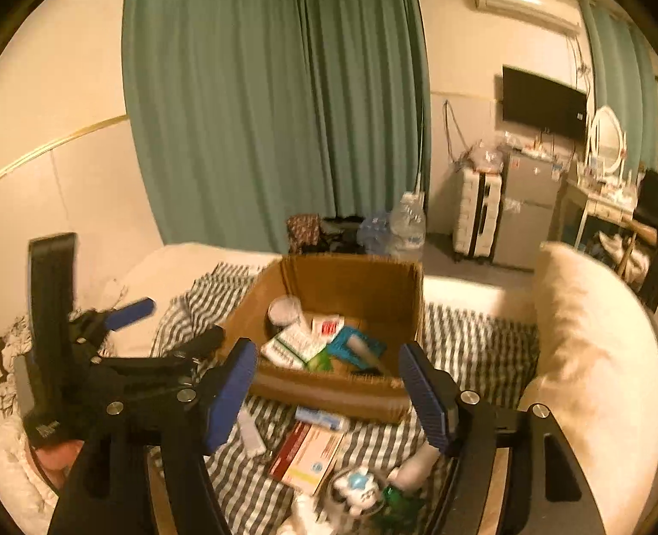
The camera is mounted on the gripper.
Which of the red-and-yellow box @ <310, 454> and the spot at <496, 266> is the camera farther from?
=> the spot at <496, 266>
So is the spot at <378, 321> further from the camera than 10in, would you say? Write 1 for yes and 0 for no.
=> 1
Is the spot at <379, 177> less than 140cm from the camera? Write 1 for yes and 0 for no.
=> 0
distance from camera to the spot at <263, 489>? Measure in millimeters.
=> about 269mm
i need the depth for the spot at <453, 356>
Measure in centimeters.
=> about 41cm
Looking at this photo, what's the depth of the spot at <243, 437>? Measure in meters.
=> about 0.34m
